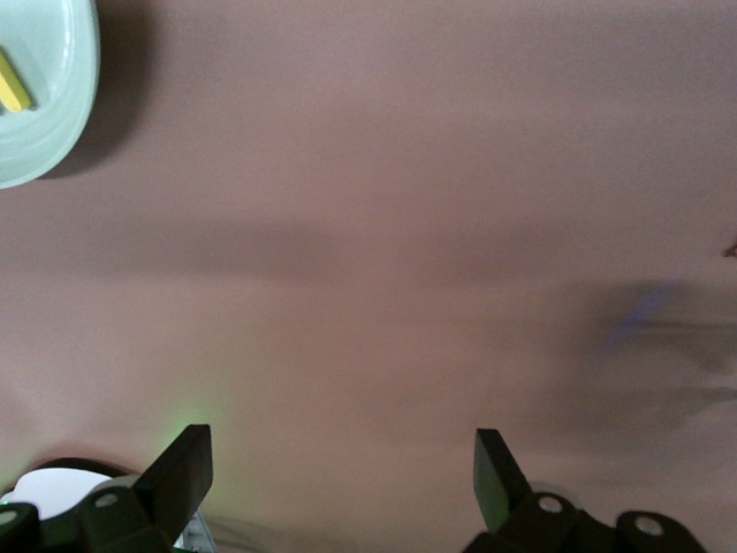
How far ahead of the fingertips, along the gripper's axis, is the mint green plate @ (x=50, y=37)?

5.8 centimeters.

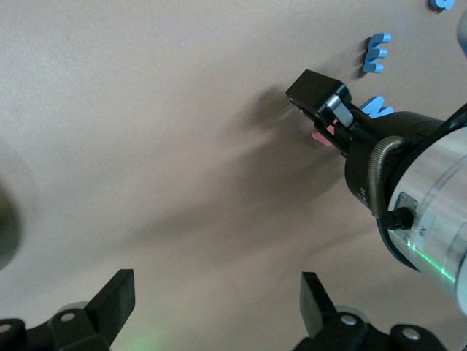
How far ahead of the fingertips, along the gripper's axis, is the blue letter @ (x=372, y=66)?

13.7 centimeters.

